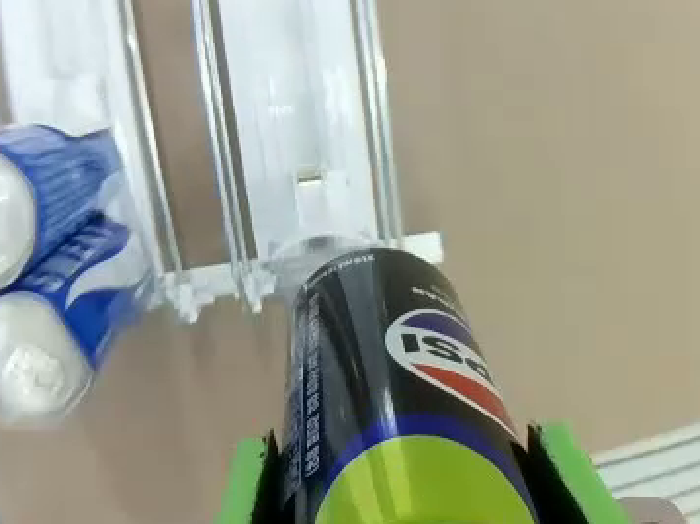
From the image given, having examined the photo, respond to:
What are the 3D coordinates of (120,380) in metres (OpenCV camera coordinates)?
(-0.134, 0.068, 0.392)

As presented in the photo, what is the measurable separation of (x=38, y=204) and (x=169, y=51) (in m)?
0.147

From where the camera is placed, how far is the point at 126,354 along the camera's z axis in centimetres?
38.8

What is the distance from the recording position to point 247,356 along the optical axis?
1.297 feet

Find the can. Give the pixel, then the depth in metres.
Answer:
(397, 446), 0.119 metres

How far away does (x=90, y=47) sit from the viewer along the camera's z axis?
0.336 m

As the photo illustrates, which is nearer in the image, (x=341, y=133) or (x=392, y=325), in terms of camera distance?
(x=392, y=325)

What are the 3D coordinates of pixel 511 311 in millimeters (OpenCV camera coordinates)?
(94, 29, 403)

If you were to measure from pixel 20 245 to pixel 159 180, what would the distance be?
0.139 metres

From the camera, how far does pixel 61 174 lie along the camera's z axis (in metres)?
0.253

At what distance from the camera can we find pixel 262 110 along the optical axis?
1.162 ft

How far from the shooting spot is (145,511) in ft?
1.365

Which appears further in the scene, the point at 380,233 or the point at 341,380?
the point at 380,233

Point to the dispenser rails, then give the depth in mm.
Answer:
[282, 55], 347 mm

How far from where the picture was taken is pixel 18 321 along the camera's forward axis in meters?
0.234

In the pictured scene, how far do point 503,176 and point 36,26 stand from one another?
264 mm

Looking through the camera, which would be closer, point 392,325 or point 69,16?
point 392,325

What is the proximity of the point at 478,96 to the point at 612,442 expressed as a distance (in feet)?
0.800

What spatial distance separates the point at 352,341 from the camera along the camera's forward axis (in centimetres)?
15.5
